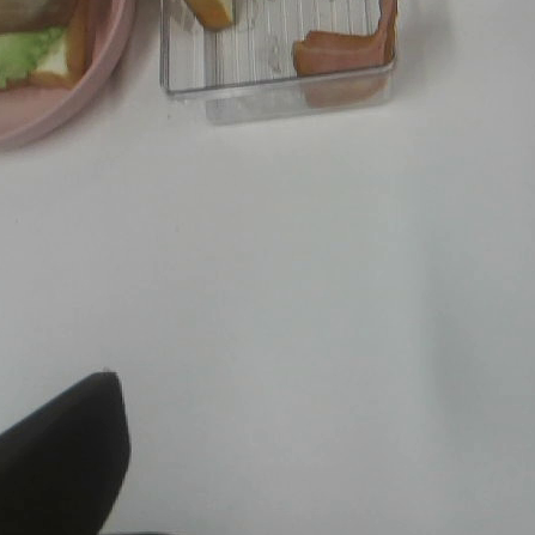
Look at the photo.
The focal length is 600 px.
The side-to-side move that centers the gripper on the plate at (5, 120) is 21.3 centimeters to the left.
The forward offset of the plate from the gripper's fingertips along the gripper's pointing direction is 29.3 centimeters.
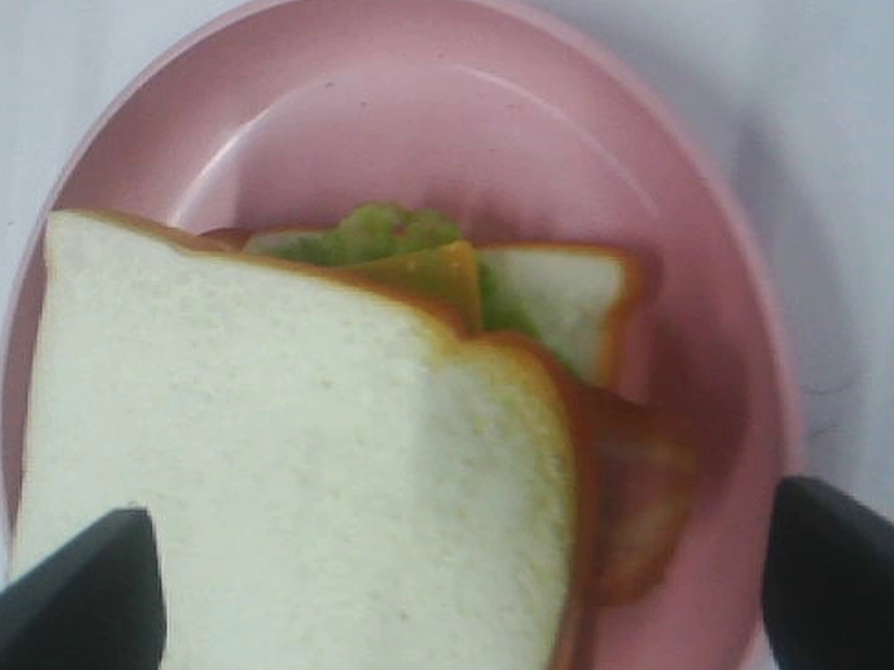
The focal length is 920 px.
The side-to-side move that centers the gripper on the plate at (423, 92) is 0.3 centimeters to the left.
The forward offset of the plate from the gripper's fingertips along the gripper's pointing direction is 13.0 centimeters.
